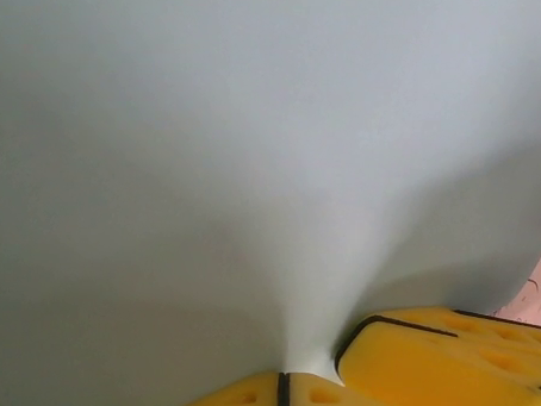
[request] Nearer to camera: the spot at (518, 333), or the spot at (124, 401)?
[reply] spot at (124, 401)
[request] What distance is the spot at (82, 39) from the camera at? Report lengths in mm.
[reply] 47
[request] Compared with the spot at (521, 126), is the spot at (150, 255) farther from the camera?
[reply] No.
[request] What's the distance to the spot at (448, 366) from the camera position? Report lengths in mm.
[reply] 88
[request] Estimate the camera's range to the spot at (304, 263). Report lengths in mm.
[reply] 85
